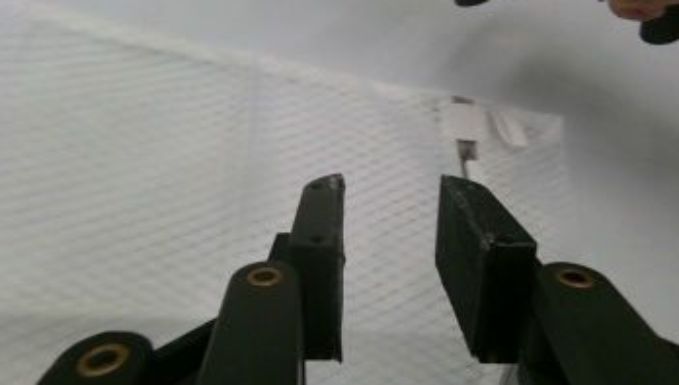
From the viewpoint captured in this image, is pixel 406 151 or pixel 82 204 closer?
pixel 82 204

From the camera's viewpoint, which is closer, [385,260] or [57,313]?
[57,313]

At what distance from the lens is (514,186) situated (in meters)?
0.243

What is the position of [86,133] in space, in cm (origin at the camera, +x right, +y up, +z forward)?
(-11.3, 2.6, 19.2)

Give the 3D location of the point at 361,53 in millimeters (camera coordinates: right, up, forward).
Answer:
(14, 85, 262)

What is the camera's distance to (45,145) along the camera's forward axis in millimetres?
184

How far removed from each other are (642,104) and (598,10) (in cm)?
9.6

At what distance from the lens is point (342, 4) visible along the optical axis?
27.8 cm

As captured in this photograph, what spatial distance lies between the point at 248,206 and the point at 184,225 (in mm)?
29

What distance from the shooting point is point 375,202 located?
0.704ft

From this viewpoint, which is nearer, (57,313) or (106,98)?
(57,313)

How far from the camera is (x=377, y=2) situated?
28.8cm

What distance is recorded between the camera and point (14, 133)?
18.3cm

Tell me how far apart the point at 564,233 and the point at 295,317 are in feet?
0.724

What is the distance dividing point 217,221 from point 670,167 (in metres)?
0.304

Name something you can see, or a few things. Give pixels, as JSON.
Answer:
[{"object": "mesh", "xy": [131, 167]}]

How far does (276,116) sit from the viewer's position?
223 millimetres

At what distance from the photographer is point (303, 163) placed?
21.4 cm
